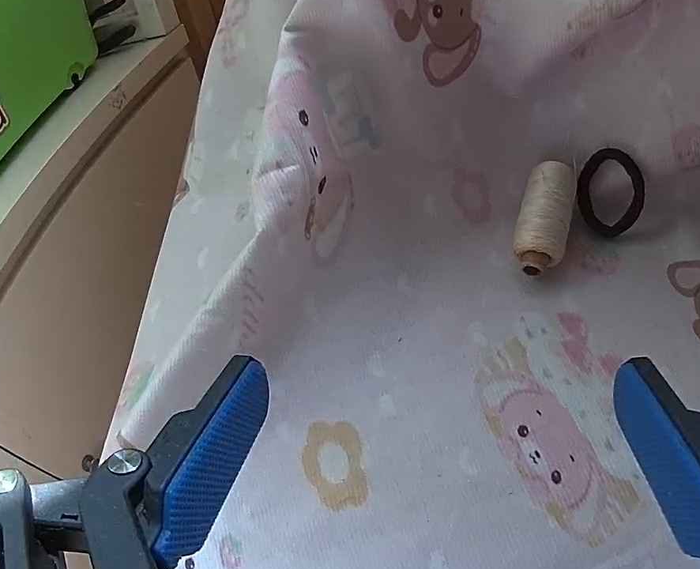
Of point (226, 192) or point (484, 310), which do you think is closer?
point (484, 310)

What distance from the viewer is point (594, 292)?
19.3cm

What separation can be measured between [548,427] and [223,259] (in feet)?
0.563

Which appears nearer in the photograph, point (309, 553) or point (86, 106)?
point (309, 553)

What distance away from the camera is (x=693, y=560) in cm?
11.7

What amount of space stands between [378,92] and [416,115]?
21 millimetres

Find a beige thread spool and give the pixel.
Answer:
(543, 215)

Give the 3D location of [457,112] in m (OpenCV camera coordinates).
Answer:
(0.049, -0.081, 0.215)

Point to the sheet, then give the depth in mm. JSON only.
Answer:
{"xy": [521, 16], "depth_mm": 181}

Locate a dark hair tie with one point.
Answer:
[611, 191]

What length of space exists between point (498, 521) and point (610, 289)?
0.366ft

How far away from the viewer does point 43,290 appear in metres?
0.346

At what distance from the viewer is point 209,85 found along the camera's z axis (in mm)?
272

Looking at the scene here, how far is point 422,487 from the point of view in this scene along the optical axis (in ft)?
0.535

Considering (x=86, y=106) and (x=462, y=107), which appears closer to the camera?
(x=462, y=107)

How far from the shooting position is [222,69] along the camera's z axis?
0.876 feet

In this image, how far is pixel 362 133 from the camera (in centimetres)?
21.7

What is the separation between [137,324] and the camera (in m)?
0.459

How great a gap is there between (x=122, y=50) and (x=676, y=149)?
1.700 feet

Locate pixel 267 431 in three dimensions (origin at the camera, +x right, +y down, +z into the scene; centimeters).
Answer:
(-3.5, 5.9, 18.9)
